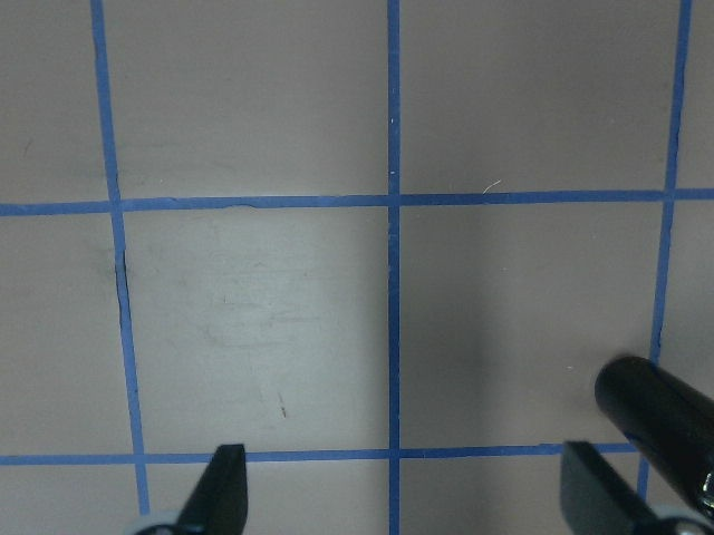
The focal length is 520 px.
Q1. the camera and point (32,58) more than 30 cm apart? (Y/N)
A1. Y.

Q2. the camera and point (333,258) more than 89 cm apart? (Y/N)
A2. N.

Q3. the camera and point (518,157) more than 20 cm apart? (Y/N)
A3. Y.

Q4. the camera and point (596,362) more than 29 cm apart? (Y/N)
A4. Y.

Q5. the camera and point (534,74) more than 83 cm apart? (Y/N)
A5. N.

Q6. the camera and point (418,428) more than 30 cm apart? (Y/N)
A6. Y.

